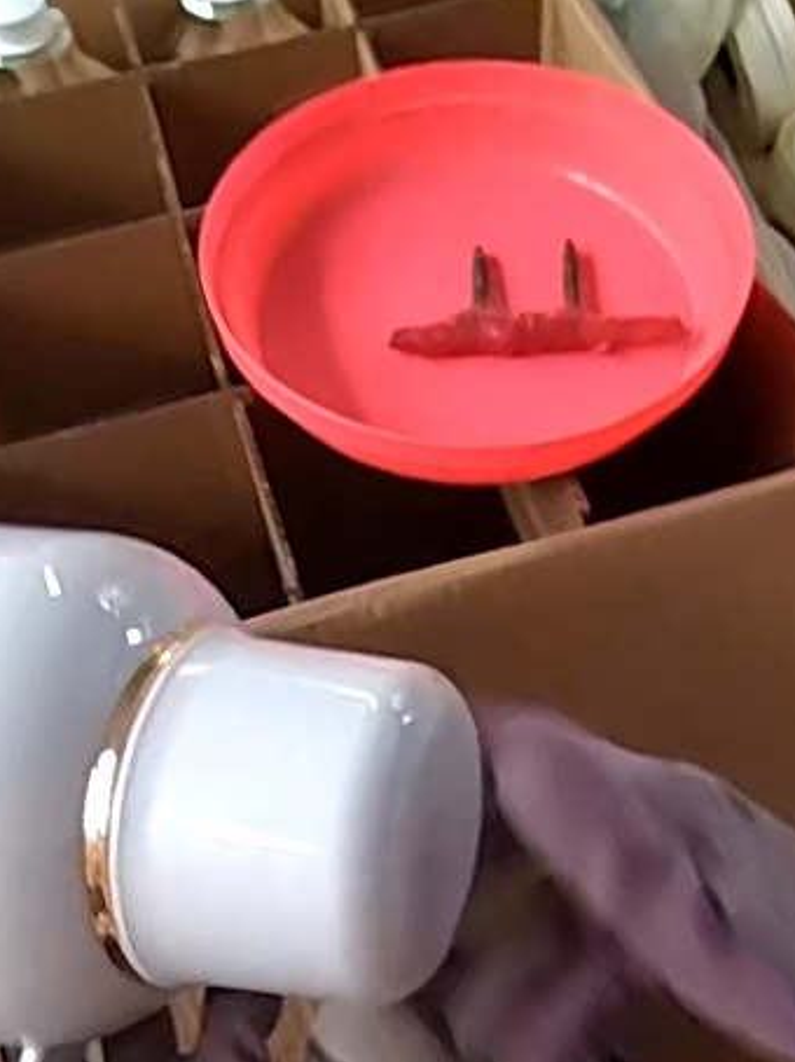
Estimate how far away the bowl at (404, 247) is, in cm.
58.4
